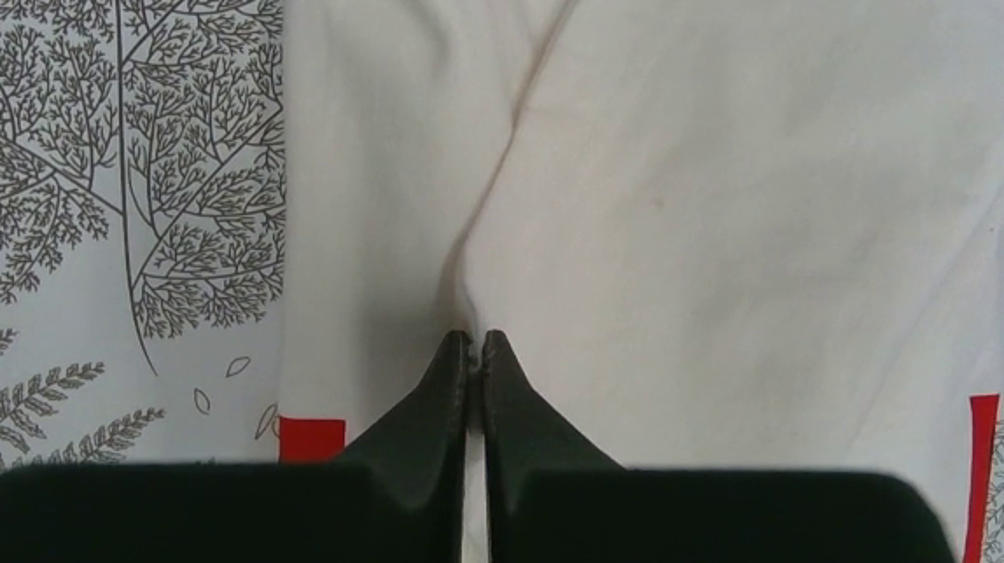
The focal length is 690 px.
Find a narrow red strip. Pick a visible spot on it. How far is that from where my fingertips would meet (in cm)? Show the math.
Where the fingertips would meet: pixel (476, 346), depth ≈ 14.9 cm
Narrow red strip: pixel (310, 441), depth ≈ 15.6 cm
Ahead = object depth − fingertip depth = 15.6 − 14.9 = 0.7 cm
Right of the fingertips ≈ -3.8 cm
Down from the fingertips ≈ 2.3 cm
Distance = √(ahead² + right² + down²) = √(0.7² + (-3.8)² + 2.3²) = 4.5 cm
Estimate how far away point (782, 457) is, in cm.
17.2
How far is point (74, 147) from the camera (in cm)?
15.9
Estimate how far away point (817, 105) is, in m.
0.175
